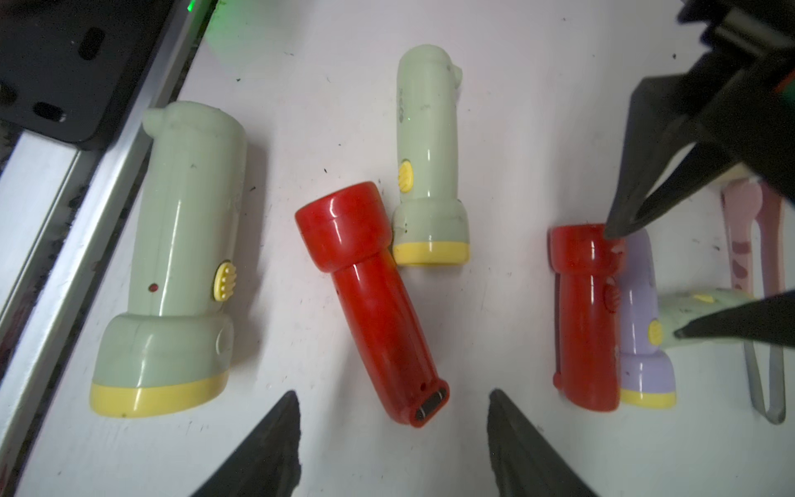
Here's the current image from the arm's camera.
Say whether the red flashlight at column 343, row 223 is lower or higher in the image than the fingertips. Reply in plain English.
The red flashlight at column 343, row 223 is higher in the image.
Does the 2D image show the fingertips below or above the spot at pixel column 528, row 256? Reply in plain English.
In the 2D image, the fingertips are below the spot at pixel column 528, row 256.
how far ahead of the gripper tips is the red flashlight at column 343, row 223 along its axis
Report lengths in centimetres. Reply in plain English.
Depth-wise, along the approach, the red flashlight at column 343, row 223 lies in front of the fingers by 5.7cm.
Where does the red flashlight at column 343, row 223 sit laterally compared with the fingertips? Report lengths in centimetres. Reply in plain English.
Measured sideways from the fingers, the position of the red flashlight at column 343, row 223 is 2.5cm left.
